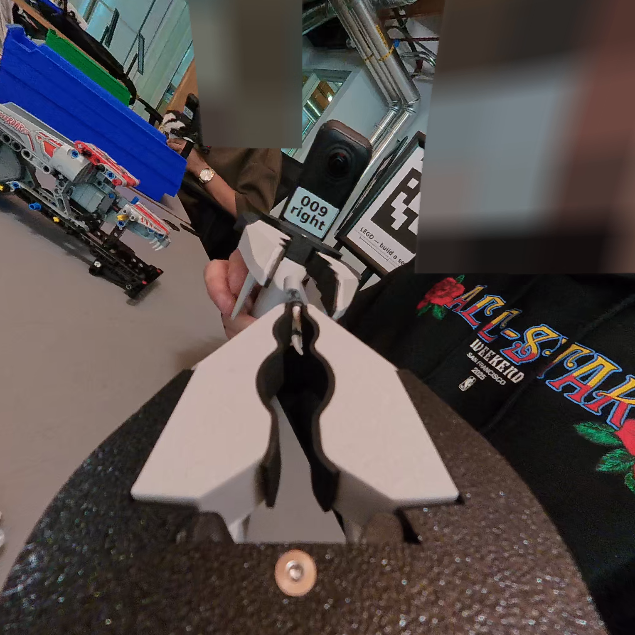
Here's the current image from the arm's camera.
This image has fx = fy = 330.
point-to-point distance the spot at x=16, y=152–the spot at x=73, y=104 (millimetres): 351
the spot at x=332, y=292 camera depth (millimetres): 174
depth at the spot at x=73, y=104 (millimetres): 538
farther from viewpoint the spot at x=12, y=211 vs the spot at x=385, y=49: spot at x=385, y=49
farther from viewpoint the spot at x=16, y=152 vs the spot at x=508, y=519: spot at x=16, y=152
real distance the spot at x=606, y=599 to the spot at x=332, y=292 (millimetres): 248
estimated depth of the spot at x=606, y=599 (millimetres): 199
